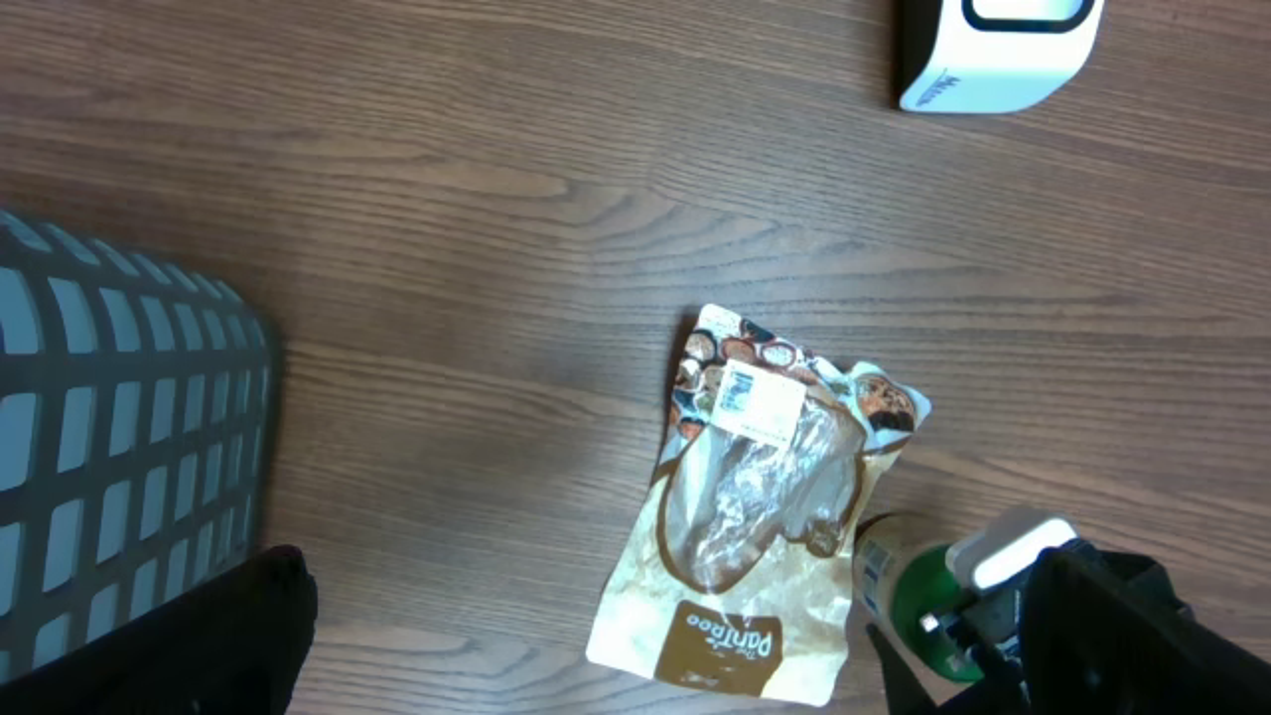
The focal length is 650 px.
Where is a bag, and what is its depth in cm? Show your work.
Position in the image: (725, 602)
Edge pixels: (654, 483), (850, 549)
Size in the image = √((850 - 654)² + (549 - 483)²) = 207 px
Physical size ≈ 12.8 cm
Depth = focal length × physical size / size in the image = 650 × 12.8 / 207 = 40.2 cm
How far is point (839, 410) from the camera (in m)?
0.376
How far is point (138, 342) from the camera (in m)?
0.221
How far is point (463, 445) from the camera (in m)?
0.388
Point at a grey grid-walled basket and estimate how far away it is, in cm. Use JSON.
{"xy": [140, 350], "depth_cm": 22.2}
